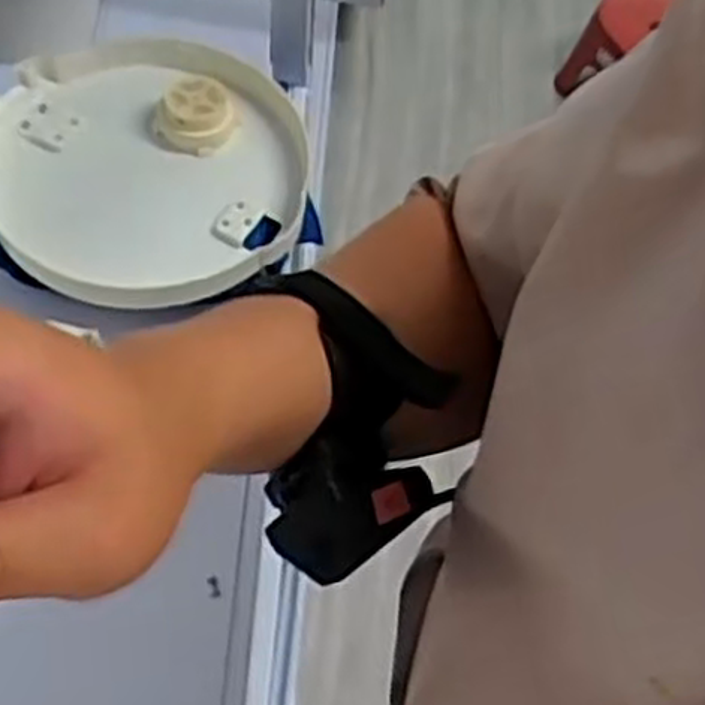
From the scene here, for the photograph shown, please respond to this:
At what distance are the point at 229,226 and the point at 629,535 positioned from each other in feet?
1.471

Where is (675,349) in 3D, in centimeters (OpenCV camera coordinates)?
(8.6, -0.1, 29.0)

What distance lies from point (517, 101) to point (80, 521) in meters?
2.050

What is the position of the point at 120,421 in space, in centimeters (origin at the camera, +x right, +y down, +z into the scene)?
(-5.6, 1.6, 26.2)

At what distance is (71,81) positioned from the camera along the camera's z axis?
75.2cm

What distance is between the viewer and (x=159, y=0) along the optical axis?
870mm

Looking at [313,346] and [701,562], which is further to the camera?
[313,346]

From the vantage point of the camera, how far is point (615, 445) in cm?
30.0

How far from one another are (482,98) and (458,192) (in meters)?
1.755

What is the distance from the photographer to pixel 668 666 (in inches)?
11.10

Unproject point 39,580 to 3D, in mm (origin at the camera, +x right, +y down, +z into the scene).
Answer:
(-72, 53, 255)

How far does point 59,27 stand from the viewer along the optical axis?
870mm

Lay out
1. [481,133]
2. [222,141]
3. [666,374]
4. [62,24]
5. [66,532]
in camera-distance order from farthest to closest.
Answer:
[481,133] → [62,24] → [222,141] → [666,374] → [66,532]

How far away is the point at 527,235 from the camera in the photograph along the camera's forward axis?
402 millimetres

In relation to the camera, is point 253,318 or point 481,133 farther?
point 481,133

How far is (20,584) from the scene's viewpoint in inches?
9.92

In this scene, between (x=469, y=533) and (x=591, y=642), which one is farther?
(x=469, y=533)

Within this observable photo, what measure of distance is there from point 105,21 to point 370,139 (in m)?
1.167

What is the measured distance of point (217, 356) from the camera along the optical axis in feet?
1.084

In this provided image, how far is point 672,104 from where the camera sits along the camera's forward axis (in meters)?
0.307

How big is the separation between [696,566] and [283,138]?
524 mm

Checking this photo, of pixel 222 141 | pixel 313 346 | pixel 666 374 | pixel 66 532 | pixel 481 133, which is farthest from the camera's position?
pixel 481 133

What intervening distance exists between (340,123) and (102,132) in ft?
4.187
